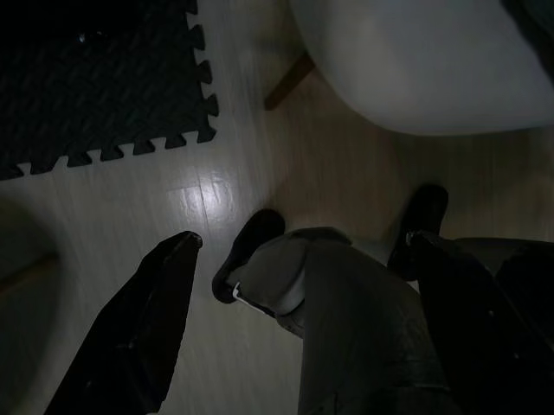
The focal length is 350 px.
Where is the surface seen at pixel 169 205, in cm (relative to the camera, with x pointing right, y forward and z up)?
(-19.3, 62.2, 0.2)

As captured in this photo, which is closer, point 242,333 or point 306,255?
point 306,255

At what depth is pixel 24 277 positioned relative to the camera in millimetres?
566

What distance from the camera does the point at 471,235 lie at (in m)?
0.672

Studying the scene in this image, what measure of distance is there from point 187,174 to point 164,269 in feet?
1.816

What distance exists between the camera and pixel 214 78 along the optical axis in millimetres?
590

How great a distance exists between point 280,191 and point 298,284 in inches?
14.57

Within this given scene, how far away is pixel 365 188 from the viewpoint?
2.102 feet

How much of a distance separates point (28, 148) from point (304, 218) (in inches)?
18.88

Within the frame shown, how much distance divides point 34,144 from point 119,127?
145 mm

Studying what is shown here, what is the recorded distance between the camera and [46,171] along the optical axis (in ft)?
1.957

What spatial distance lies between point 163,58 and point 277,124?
0.210 meters

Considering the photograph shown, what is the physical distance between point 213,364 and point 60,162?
46.1cm

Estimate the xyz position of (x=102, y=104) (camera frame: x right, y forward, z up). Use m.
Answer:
(-0.286, 0.571, 0.166)

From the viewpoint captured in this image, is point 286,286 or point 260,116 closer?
point 286,286

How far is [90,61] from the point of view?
558mm

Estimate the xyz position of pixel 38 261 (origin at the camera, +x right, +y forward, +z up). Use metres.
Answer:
(-0.426, 0.623, -0.097)

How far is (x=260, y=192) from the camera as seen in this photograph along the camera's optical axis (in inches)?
24.78

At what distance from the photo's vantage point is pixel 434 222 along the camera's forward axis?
64.3 centimetres

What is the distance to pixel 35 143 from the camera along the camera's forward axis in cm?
58.3

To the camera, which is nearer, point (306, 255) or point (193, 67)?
point (306, 255)
